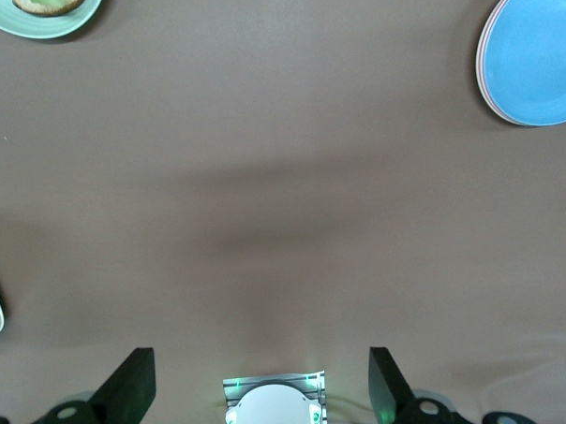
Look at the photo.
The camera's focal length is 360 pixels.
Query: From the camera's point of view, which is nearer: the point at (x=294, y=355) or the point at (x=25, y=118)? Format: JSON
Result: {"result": "point at (x=25, y=118)"}
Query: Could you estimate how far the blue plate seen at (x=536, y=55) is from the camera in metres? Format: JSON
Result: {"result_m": 0.50}
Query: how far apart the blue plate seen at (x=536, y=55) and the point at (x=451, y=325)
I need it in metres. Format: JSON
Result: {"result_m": 0.45}
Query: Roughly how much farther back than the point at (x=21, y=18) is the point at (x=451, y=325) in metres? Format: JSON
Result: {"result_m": 0.20}
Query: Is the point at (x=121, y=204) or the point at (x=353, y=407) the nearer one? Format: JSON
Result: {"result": "point at (x=121, y=204)"}
